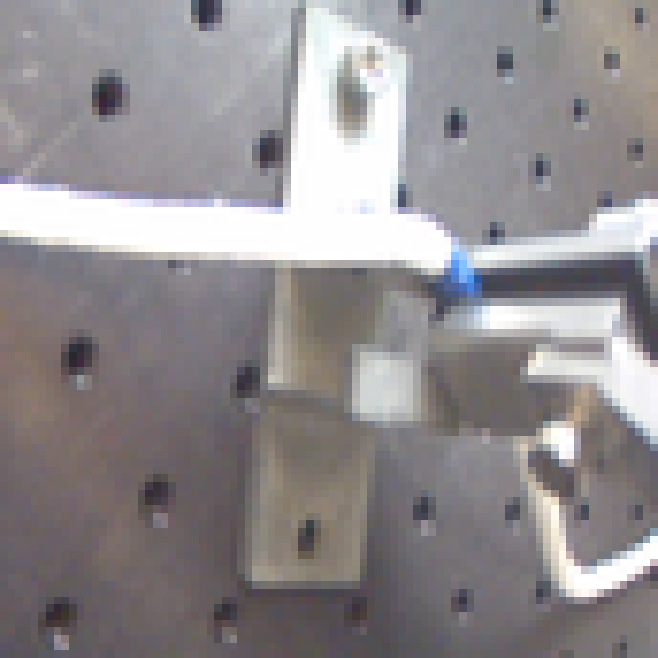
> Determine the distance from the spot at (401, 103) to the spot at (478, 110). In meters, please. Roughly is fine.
Around 0.03 meters.
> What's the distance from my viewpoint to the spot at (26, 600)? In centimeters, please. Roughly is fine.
Around 13 centimeters.
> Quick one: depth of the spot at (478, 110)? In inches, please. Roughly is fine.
Around 8 inches.
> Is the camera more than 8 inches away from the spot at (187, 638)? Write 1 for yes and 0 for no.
0
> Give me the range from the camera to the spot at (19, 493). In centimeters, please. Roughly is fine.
Around 13 centimeters.
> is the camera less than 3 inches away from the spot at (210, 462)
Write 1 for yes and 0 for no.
0
